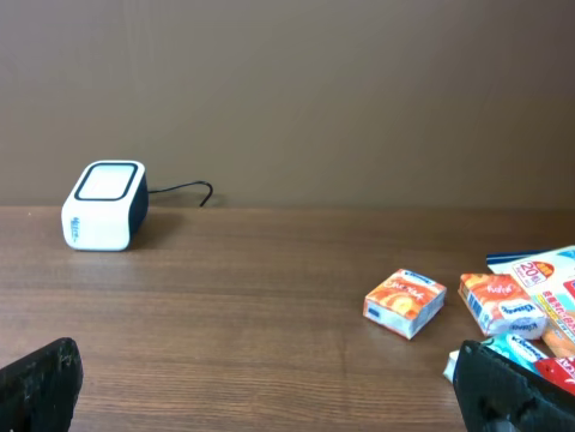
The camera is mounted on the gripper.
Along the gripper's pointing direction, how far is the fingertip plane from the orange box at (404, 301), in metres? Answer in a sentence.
The along-axis distance from the fingertips to the orange box at (404, 301) works out to 0.230 metres.
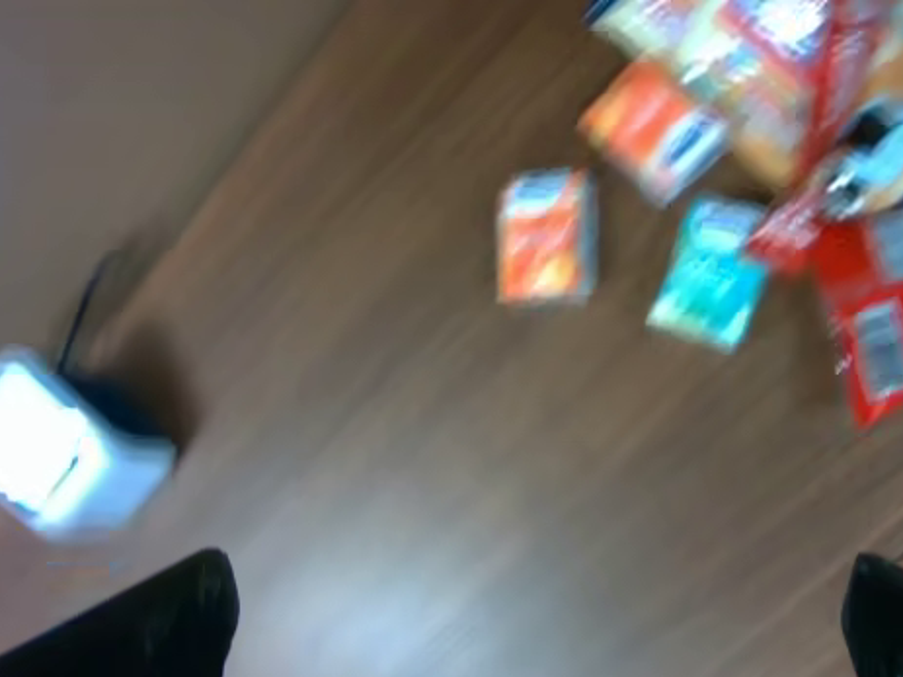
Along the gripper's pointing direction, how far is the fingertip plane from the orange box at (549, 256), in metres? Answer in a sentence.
The along-axis distance from the fingertips to the orange box at (549, 256) works out to 0.300 metres.
